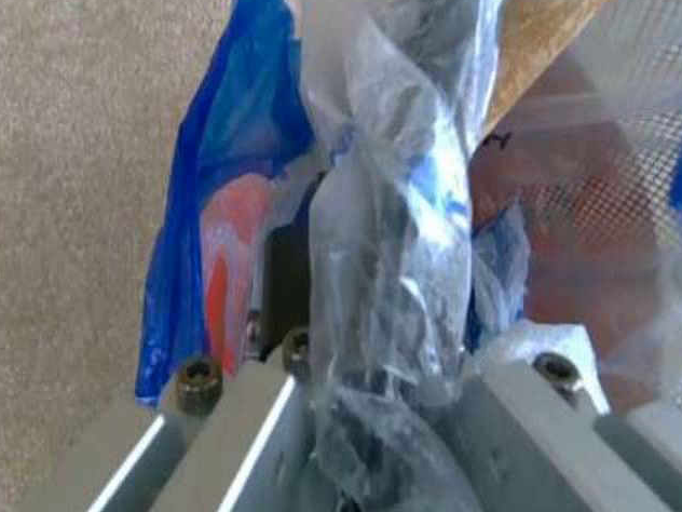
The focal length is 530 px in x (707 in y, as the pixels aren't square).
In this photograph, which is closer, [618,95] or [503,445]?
[503,445]

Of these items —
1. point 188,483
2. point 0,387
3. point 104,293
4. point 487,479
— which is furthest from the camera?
point 104,293

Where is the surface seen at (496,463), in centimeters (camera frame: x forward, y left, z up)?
(9.2, -2.6, -2.6)

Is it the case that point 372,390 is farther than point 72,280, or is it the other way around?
point 72,280

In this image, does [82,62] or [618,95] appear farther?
[82,62]

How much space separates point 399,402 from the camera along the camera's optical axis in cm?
10.1

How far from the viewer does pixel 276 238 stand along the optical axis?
13.7 cm

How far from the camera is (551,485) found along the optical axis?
0.080m

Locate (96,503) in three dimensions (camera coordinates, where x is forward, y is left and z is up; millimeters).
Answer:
(70, 33, -25)

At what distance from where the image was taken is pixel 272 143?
0.500 ft

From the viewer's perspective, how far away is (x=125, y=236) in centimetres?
35.0

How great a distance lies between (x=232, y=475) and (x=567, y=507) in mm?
46

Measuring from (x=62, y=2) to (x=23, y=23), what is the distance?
1.10 inches

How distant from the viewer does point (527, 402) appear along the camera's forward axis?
90 millimetres

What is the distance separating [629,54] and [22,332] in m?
0.347

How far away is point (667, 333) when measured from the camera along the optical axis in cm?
26.2

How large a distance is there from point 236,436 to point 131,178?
1.018 ft

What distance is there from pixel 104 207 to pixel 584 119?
0.949 ft

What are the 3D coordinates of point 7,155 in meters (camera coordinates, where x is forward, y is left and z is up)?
(0.314, 0.213, 0.048)

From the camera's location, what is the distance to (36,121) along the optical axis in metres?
0.325

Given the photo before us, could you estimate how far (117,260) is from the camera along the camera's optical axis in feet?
1.133

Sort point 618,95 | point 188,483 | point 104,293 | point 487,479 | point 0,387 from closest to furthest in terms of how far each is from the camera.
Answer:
point 188,483, point 487,479, point 618,95, point 0,387, point 104,293

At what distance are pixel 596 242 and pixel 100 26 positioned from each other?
326mm
